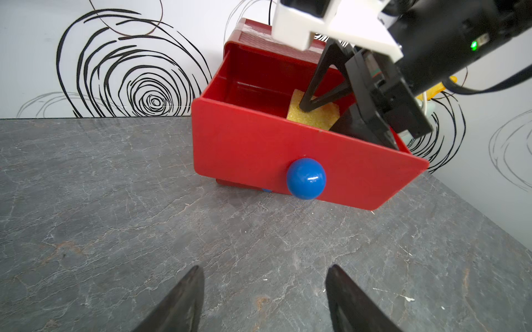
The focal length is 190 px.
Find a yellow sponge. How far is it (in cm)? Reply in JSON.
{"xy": [322, 116], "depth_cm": 25.0}
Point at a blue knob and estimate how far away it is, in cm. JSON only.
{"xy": [305, 175], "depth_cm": 14.0}
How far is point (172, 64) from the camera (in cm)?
45.1
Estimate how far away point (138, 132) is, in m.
0.41
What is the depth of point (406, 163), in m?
0.15
